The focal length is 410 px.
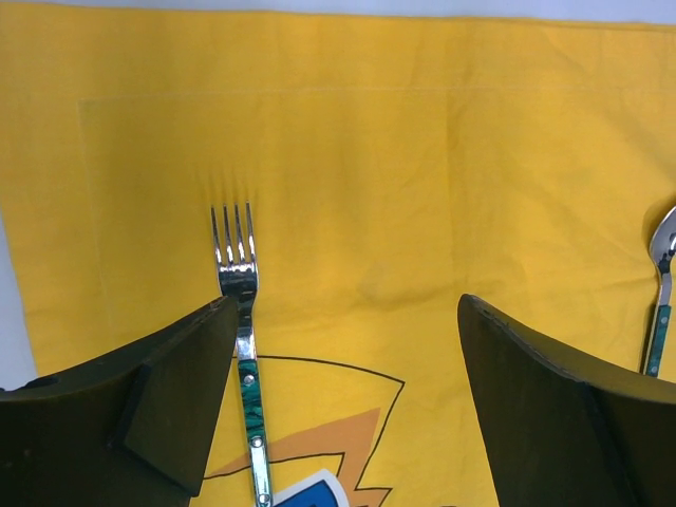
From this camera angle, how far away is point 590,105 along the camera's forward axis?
0.972 ft

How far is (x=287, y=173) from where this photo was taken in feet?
0.817

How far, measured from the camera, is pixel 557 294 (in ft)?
1.052

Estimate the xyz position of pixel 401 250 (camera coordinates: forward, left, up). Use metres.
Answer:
(0.279, -0.039, 0.002)

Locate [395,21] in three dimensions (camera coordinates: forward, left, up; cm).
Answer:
(24.9, -3.2, 14.1)

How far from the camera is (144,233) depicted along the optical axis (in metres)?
0.234

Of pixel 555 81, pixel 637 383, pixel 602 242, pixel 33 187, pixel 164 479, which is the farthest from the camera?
pixel 602 242

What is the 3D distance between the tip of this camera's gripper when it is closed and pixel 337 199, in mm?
123

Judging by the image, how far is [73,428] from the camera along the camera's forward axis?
63 mm

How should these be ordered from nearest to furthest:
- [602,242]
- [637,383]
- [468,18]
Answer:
[637,383], [468,18], [602,242]

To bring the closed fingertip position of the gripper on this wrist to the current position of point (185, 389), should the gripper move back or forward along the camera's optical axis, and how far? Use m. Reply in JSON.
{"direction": "back", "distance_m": 0.045}

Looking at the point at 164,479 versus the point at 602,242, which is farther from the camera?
the point at 602,242

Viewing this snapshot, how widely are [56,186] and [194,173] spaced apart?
0.233ft

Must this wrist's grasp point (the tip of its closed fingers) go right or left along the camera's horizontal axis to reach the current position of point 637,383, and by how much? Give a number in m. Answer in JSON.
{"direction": "right", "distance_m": 0.052}

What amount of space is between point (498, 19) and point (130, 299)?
0.289 metres

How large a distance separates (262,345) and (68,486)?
0.659 feet

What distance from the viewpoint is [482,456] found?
333 mm

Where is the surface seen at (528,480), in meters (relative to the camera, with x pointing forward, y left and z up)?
(0.092, -0.042, -0.051)

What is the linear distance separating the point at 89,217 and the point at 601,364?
0.242 metres

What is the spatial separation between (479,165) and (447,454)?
0.223m

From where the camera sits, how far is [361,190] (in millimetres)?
263

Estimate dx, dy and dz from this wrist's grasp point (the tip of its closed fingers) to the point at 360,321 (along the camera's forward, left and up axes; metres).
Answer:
(0.131, -0.011, -0.027)

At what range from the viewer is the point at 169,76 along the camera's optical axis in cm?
22.2

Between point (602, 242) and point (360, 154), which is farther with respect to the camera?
point (602, 242)

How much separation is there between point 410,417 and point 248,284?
0.159 metres

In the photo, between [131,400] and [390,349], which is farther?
[390,349]

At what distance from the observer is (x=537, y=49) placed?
27.7 centimetres
